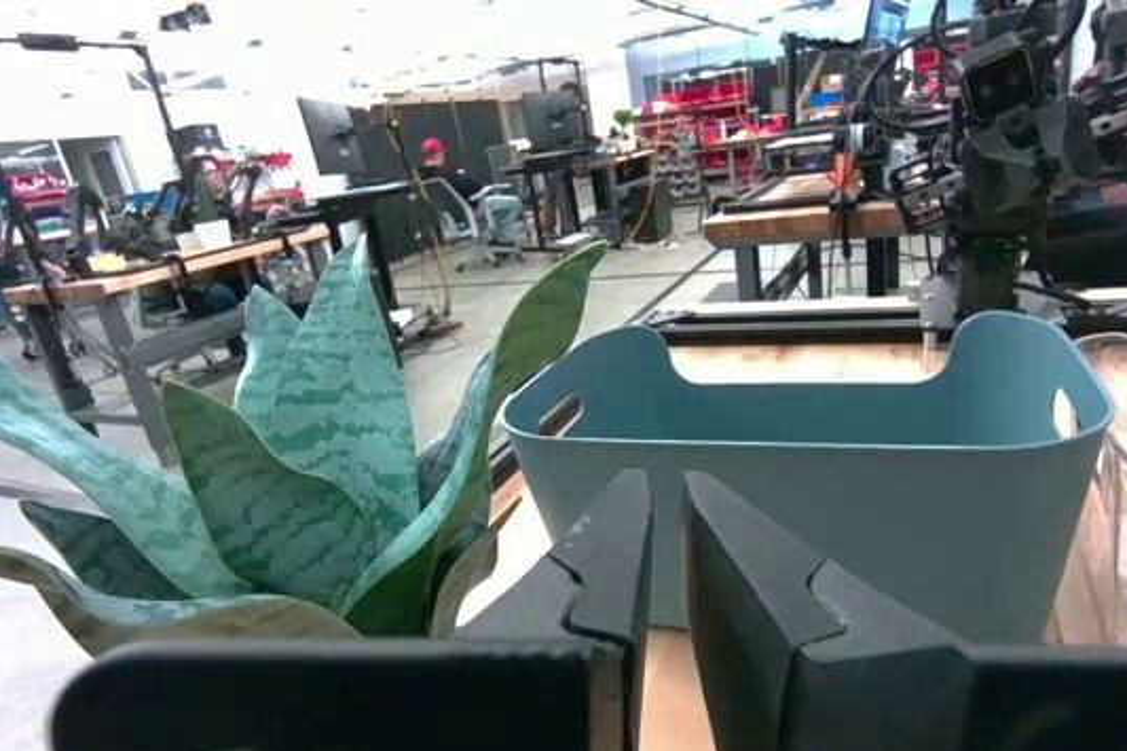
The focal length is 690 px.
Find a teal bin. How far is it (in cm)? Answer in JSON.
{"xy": [925, 474], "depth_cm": 26.2}
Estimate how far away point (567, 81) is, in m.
5.311
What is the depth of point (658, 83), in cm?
544.3
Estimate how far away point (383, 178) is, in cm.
473.6
